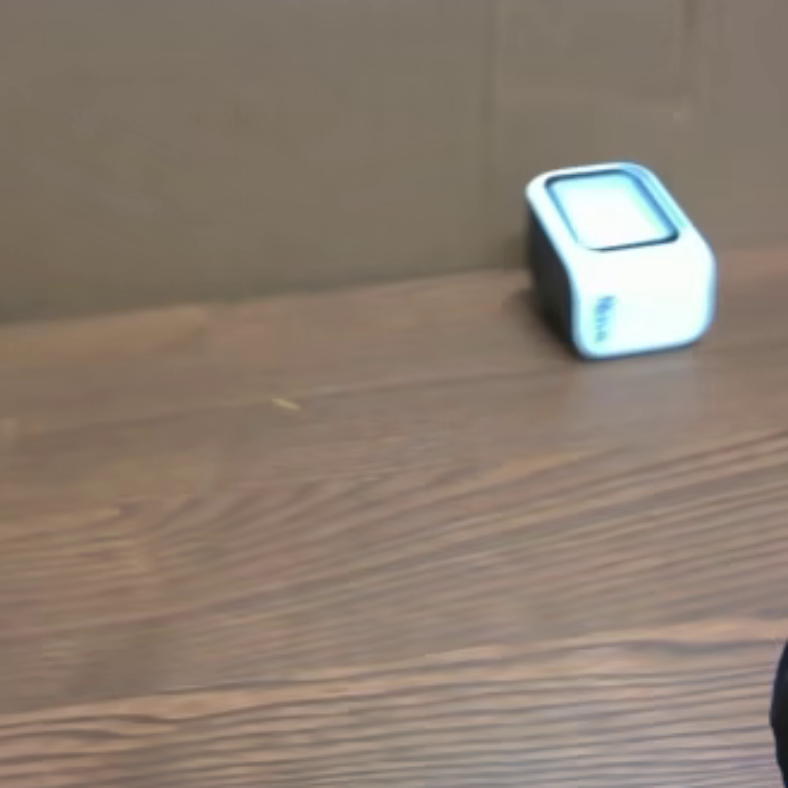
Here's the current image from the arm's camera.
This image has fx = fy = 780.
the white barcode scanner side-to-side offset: 0.164 m right.
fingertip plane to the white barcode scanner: 0.389 m.
